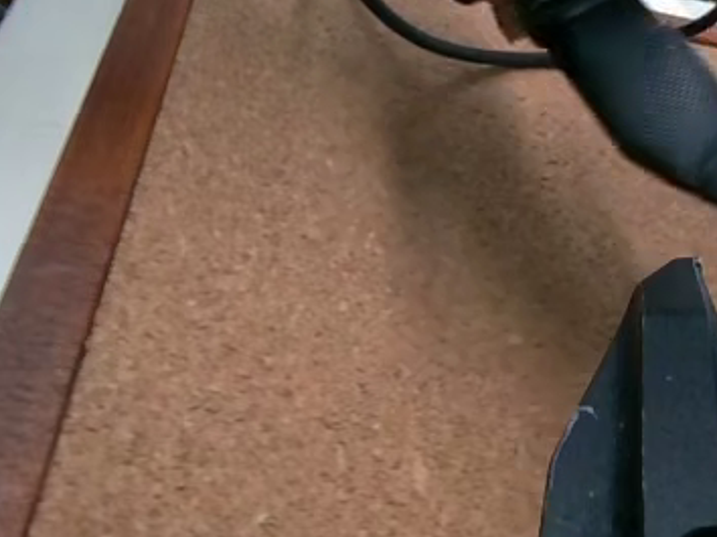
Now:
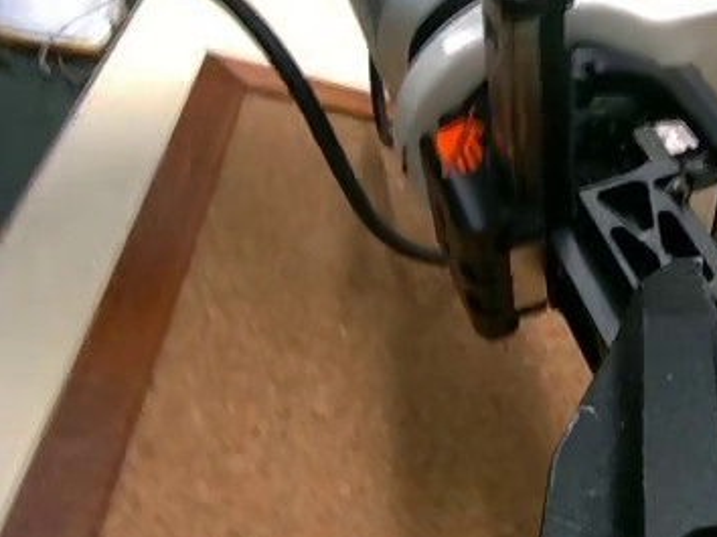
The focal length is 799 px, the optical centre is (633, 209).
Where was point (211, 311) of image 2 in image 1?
[189, 145]
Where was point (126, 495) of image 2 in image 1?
[113, 312]
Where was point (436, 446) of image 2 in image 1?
[436, 266]
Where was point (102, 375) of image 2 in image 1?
[78, 207]
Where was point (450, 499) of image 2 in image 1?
[454, 314]
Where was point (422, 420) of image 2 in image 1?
[419, 242]
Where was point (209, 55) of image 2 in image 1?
out of view
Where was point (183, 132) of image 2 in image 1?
out of view
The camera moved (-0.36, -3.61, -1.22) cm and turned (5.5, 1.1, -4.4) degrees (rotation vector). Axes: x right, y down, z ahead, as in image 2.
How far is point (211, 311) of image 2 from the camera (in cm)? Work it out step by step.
Same point in image 1: (189, 145)
Lens distortion: small
Without the rotation = (189, 145) rotated by (-5.5, -1.1, 4.4) degrees = (174, 187)
Parallax in y = 187 - 311 = -124 px
Pixels from centre = 187 - 209 = -22 px
Depth = (focal length * move down - pixels from centre * move ahead) / parallax = (799 * (-3.61) - (-22) * (-1.22)) / (-124) = (-2884.39 - 26.84) / (-124) = -2911.23 / (-124) = 23.5 cm
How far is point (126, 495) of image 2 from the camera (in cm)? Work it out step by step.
Same point in image 1: (113, 312)
Lens distortion: too large to triangulate
Depth ≈ 18.5 cm
